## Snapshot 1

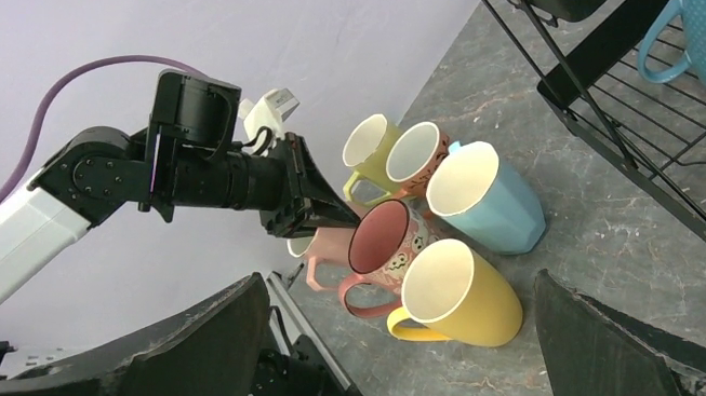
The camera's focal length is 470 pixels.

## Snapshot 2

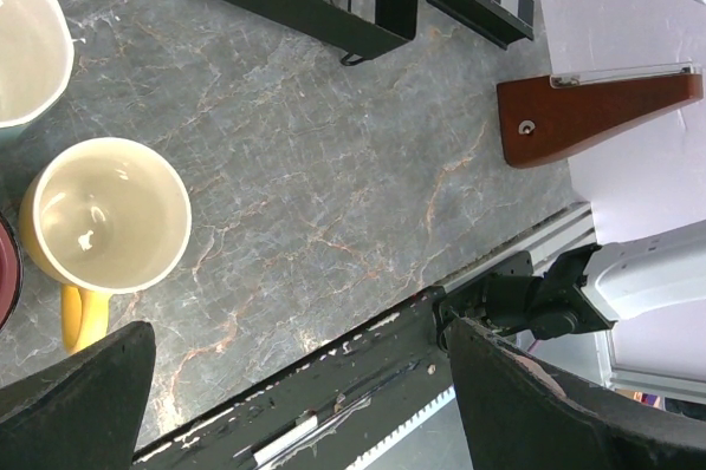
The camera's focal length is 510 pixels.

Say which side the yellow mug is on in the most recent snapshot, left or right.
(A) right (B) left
B

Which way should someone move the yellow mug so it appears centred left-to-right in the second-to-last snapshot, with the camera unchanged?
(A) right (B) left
B

